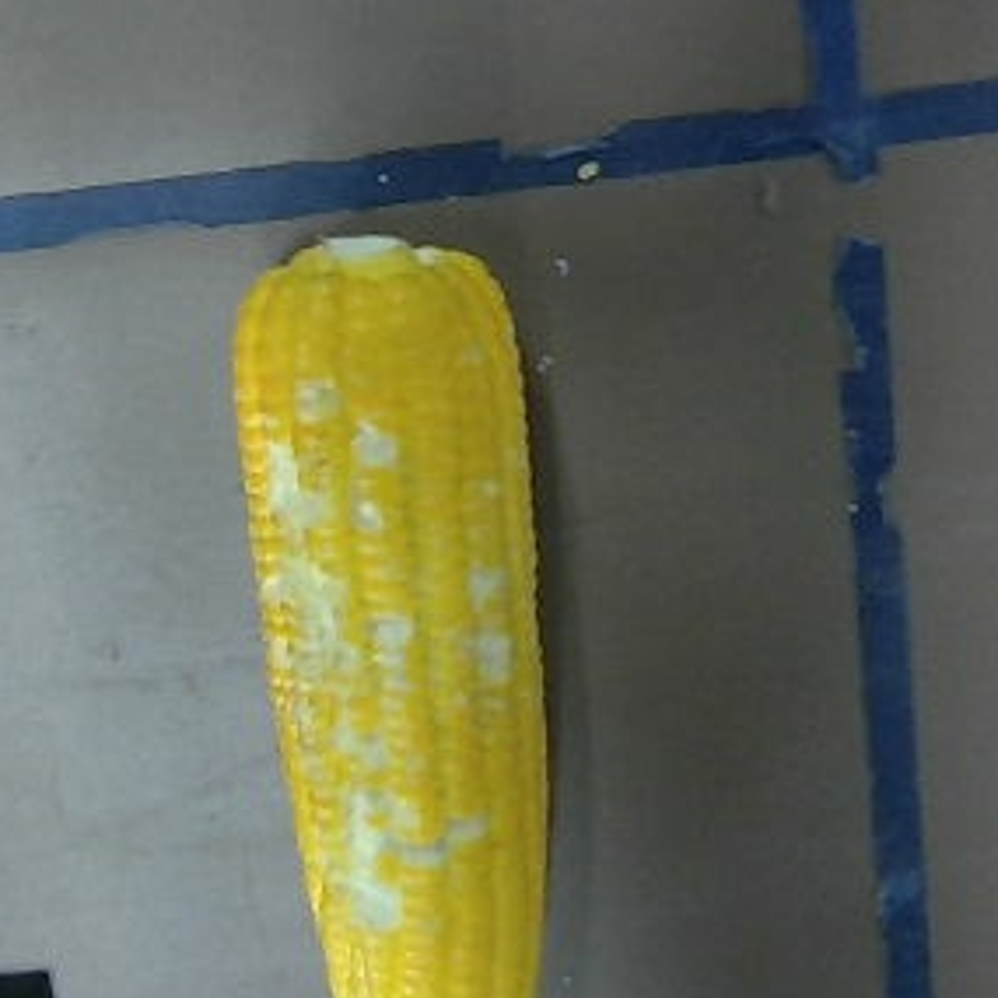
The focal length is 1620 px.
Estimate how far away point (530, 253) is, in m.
0.305
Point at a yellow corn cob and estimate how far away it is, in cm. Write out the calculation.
Pixel: (379, 379)
Edges: (277, 718), (542, 696)
Size in pixels = √((542 - 277)² + (718 - 696)²) = 266 px
Actual size ≈ 4.7 cm
Depth = focal length × actual size / size in pixels = 1620 × 4.7 / 266 = 28.6 cm
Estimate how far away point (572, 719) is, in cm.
32.7
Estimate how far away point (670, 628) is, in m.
0.322
